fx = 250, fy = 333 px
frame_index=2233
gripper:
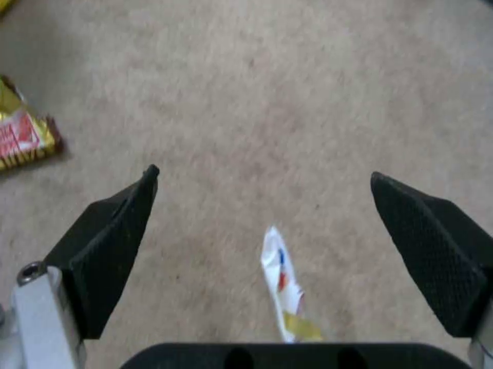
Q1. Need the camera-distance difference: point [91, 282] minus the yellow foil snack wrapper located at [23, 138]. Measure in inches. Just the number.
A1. -5.8

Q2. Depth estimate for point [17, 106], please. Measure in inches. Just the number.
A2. 8.9

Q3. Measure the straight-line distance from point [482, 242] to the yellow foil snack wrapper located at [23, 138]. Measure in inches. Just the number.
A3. 12.1

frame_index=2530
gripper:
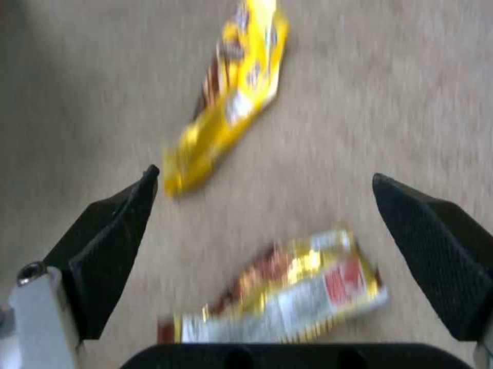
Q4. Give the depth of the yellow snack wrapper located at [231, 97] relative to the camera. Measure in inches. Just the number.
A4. 10.6

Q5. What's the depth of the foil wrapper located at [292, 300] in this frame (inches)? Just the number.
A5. 8.3

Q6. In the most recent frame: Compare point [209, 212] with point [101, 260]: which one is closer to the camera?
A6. point [101, 260]

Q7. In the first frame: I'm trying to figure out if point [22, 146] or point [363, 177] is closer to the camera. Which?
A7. point [22, 146]

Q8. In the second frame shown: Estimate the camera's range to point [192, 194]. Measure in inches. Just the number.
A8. 9.9

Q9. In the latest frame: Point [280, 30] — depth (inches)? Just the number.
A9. 11.2

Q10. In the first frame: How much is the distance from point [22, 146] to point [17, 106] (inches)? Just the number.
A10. 1.2

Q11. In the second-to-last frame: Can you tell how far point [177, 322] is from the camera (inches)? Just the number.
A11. 7.7

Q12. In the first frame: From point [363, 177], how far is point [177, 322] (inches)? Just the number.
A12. 8.8

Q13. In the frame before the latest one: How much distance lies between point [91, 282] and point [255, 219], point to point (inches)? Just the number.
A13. 7.0

